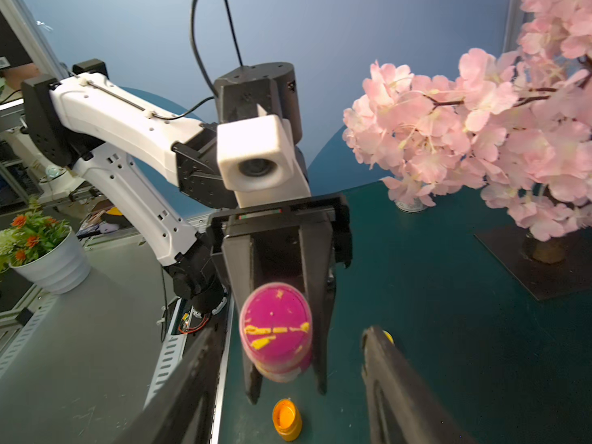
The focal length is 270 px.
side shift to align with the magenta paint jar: 0.5 cm to the left
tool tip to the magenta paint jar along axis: 1.5 cm
